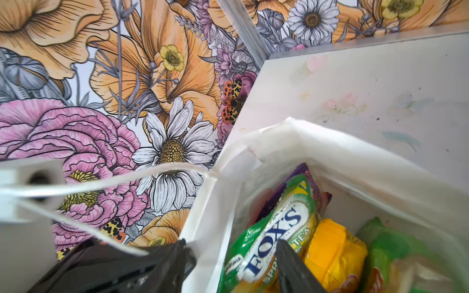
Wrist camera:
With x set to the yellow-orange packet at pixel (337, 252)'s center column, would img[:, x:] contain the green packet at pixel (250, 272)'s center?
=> No
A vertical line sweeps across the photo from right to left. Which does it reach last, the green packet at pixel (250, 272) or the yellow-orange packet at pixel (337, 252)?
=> The green packet
